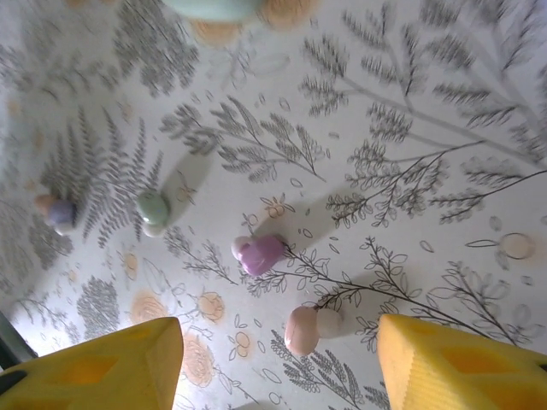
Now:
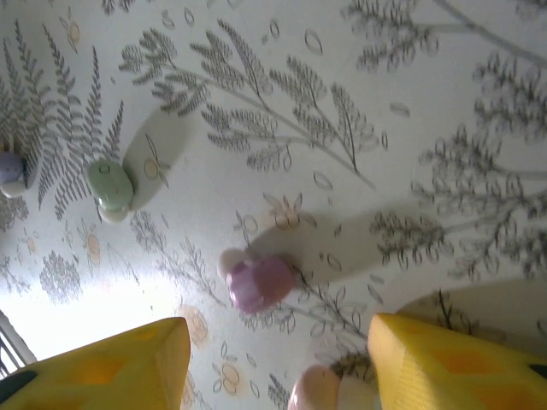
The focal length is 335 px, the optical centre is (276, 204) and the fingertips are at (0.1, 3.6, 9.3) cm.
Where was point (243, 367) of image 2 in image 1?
[252, 331]
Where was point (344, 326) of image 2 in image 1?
[318, 277]
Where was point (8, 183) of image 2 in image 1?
[60, 223]
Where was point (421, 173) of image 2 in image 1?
[349, 169]
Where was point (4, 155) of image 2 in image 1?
[59, 202]
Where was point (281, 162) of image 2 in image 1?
[270, 175]
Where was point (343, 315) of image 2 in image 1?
[316, 269]
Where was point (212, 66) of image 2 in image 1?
[224, 122]
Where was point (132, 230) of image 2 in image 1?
[164, 242]
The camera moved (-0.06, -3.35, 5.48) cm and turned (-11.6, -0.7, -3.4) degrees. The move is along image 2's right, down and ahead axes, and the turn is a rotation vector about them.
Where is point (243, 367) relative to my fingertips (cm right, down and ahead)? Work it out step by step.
Match in image 1: (252, 331)
Lens distortion: small
Corrected for the turn = (252, 331) rotated by (11.6, 0.7, 3.4) degrees = (252, 257)
Parallax in y = 257 - 367 = -110 px
Pixels from centre = 257 - 204 = 53 px
Depth = (focal length · move down - pixels from centre · move ahead) / parallax = (335 · (-3.35) - 53 · 5.48) / (-110) = (-1122.25 - 290.44) / (-110) = -1412.69 / (-110) = 12.8 cm
Right of the camera = (x - centre x) · depth / focal length = (243 - 276) · 12.8 / 335 = -1.3 cm
Down from the camera = (y - centre y) · depth / focal length = (367 - 204) · 12.8 / 335 = 6.2 cm
From the fingertips = (right, down, depth) - fingertips = (-1.3, 6.2, 12.8) - (0.1, 3.6, 9.3) = (-1.4, 2.6, 3.5) cm
Between the fingers? no
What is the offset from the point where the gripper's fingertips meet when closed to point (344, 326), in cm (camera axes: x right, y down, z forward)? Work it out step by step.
Match in image 1: (318, 277)
Lens distortion: small
Corrected for the turn = (318, 277) rotated by (11.6, 0.7, 3.4) degrees = (319, 211)
Parallax in y = 211 - 326 = -115 px
Pixels from centre = 211 - 204 = 7 px
Depth = (focal length · move down - pixels from centre · move ahead) / parallax = (335 · (-3.35) - 7 · 5.48) / (-115) = (-1122.25 - 38.36) / (-115) = -1160.61 / (-115) = 10.1 cm
Right of the camera = (x - centre x) · depth / focal length = (344 - 276) · 10.1 / 335 = 2.1 cm
Down from the camera = (y - centre y) · depth / focal length = (326 - 204) · 10.1 / 335 = 3.7 cm
From the fingertips = (right, down, depth) - fingertips = (2.1, 3.7, 10.1) - (0.1, 3.6, 9.3) = (2.0, 0.1, 0.8) cm
Between the fingers? maybe
